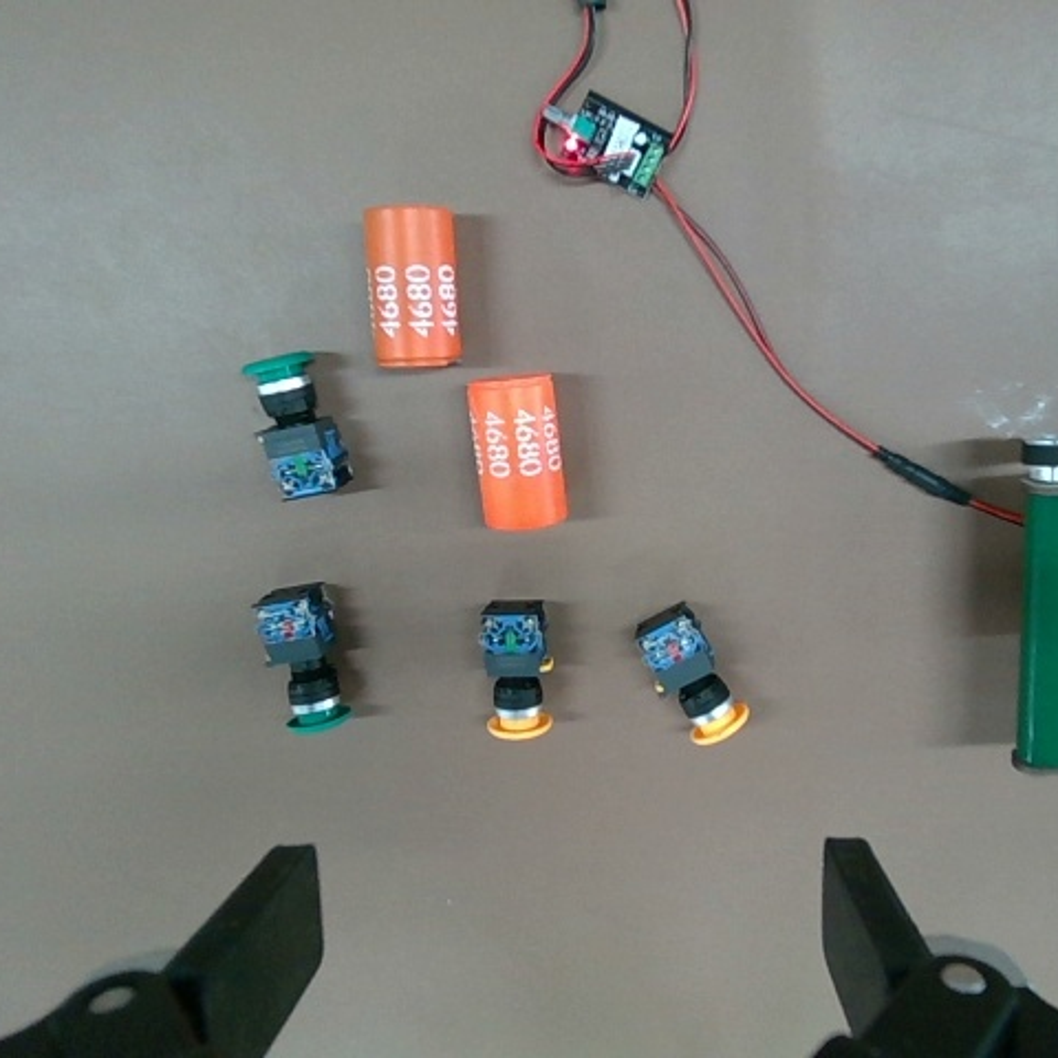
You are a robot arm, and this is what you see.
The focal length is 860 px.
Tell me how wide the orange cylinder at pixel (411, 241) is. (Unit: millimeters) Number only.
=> 43
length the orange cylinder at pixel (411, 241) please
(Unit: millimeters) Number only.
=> 79
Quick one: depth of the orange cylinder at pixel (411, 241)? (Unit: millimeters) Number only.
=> 428
